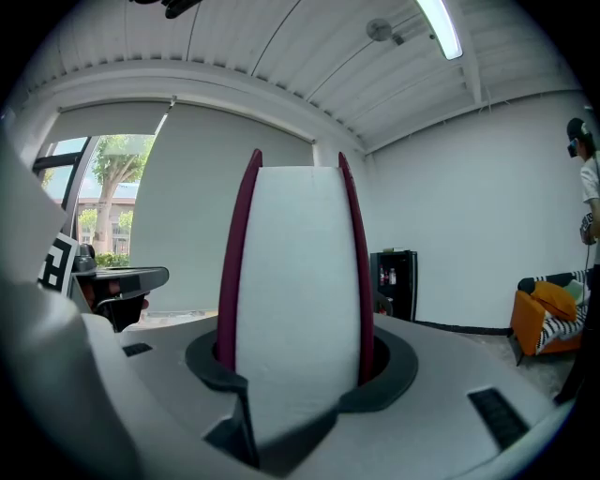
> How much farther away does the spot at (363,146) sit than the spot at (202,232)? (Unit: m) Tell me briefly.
By about 1.03 m.
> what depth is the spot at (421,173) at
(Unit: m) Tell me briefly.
Estimated at 1.49 m.
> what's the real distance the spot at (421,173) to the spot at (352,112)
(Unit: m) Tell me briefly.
~1.27 m
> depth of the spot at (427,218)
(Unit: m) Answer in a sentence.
The camera is 1.47 m from the spot at (427,218).
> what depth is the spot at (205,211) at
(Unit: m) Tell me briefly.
Estimated at 1.00 m.
